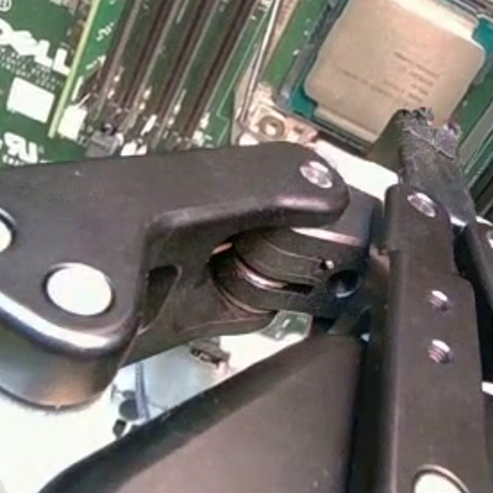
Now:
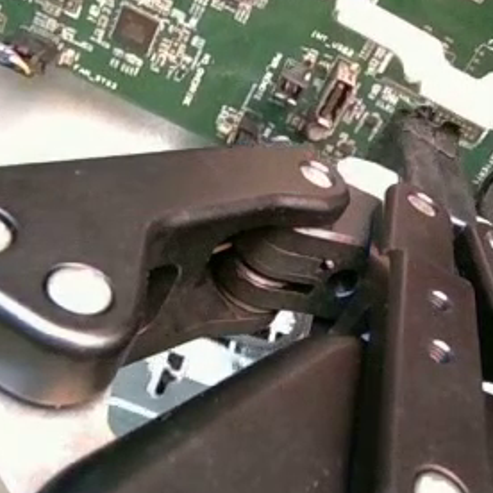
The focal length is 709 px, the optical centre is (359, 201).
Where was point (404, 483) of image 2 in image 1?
on the gripper
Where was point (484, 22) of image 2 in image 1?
hidden
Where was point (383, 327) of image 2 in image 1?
on the gripper
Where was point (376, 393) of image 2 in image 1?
on the gripper
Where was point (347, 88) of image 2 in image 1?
hidden
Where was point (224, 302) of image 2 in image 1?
on the gripper
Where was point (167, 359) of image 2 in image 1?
out of view
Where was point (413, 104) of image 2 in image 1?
hidden
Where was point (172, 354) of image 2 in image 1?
out of view
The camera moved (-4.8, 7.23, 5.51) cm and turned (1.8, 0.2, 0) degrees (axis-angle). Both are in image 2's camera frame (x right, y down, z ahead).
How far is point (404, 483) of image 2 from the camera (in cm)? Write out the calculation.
In image 1: it moves with the camera, so can't triangulate
Estimated depth ≈ 6.2 cm
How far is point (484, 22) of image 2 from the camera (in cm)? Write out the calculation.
In image 1: hidden, so can't triangulate
Estimated depth ≈ 19.4 cm
